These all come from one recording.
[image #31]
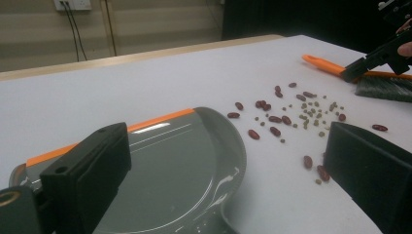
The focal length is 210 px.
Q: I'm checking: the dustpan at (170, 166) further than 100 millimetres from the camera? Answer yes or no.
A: yes
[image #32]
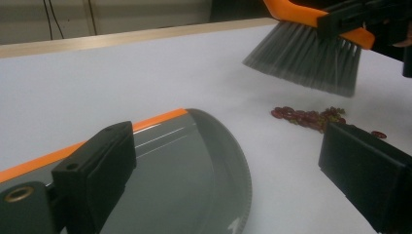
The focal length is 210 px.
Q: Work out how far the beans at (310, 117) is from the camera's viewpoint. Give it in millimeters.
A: 272 millimetres
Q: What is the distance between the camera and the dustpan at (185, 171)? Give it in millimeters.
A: 186 millimetres
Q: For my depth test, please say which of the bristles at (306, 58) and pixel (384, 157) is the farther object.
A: the bristles at (306, 58)
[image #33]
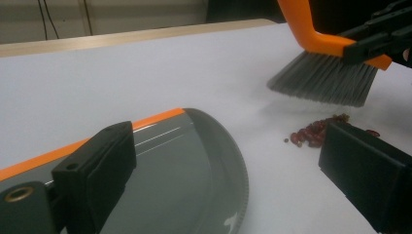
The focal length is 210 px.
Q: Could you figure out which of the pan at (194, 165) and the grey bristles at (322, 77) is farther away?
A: the grey bristles
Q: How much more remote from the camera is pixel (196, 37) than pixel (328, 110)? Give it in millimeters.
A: 139 millimetres
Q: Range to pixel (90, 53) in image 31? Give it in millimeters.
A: 1309 millimetres
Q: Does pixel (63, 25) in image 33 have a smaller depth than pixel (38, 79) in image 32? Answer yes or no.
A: no
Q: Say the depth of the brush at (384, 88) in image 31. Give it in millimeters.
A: 349 millimetres
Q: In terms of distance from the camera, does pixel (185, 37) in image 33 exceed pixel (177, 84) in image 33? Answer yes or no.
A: yes
